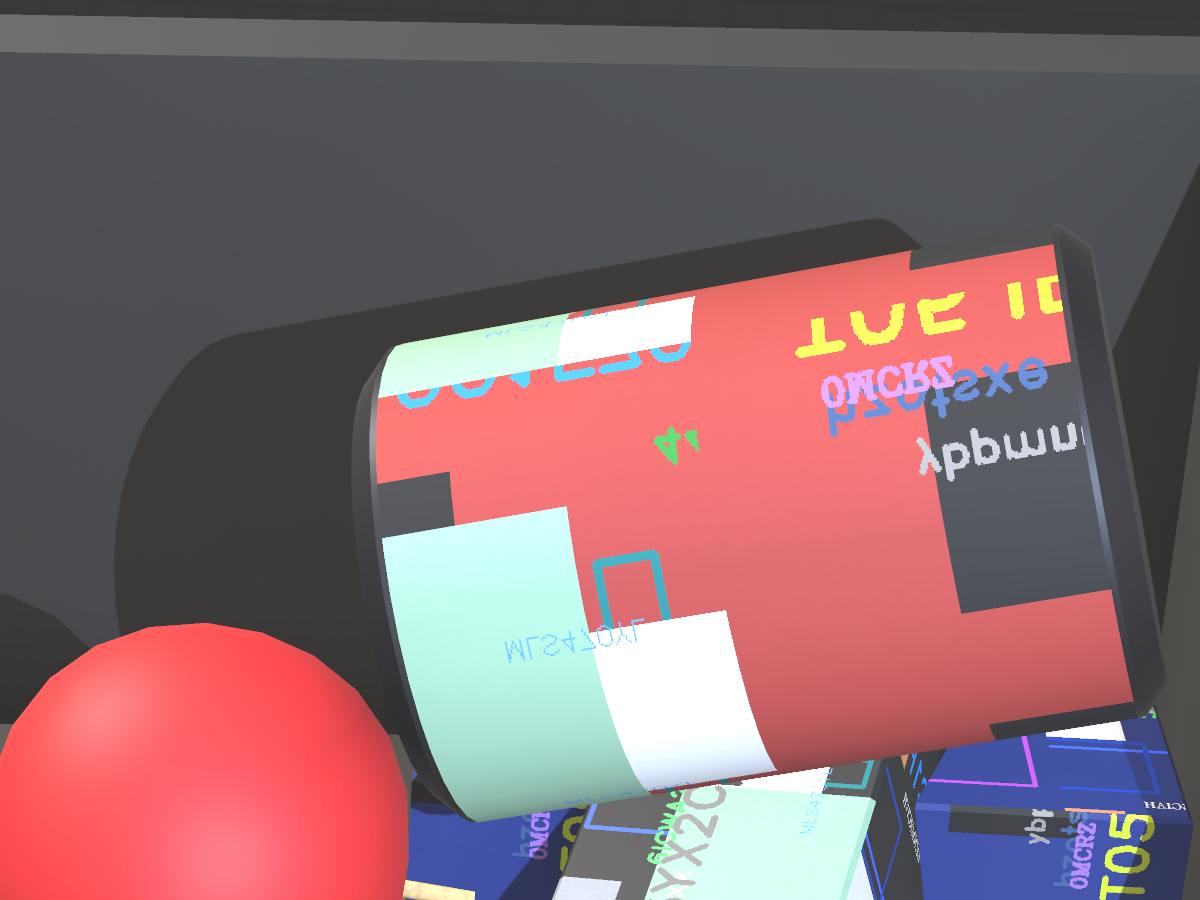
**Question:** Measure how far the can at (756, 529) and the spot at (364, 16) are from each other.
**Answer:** About 214.7 cm.

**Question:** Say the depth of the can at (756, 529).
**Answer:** About 46.5 cm.

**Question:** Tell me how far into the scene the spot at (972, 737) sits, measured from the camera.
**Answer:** About 48.6 cm.

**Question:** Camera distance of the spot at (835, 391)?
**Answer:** About 46.8 cm.

